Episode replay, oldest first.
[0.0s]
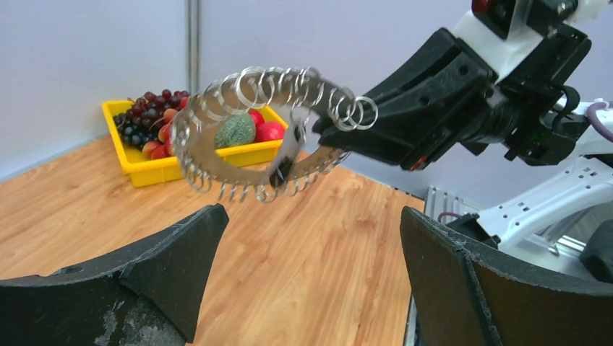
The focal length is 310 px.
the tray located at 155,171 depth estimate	57.5 cm.
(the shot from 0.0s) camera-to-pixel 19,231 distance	46.4 cm.
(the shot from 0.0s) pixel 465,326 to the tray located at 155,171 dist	59.3 cm.
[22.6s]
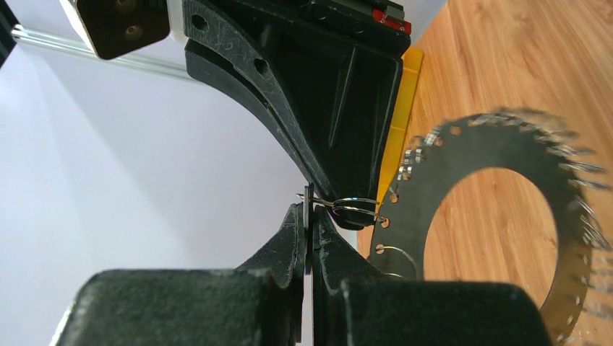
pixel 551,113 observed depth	36.7 cm.
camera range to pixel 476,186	45.8 cm.
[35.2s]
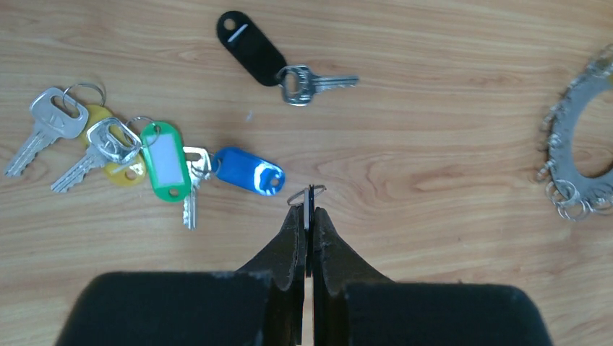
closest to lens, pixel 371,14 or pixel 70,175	Pixel 70,175.
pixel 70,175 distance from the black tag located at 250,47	12.2 cm.
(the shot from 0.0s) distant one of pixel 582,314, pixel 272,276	Pixel 272,276.
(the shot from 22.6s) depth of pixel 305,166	14.2 cm.
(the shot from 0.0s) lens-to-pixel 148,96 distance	65.7 cm.
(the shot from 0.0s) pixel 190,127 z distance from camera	19.5 cm.
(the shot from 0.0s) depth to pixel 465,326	8.6 cm.
